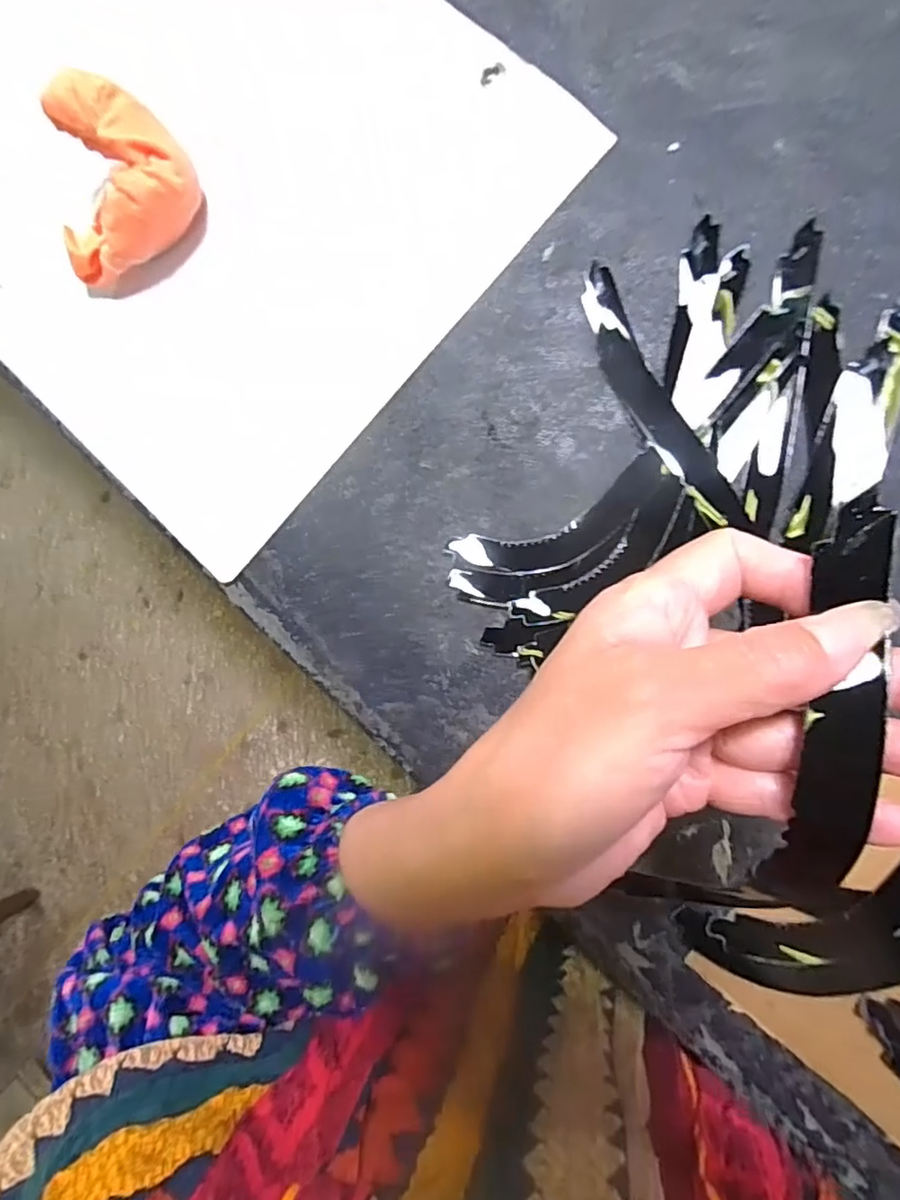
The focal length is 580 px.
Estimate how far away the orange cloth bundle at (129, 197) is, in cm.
31.0
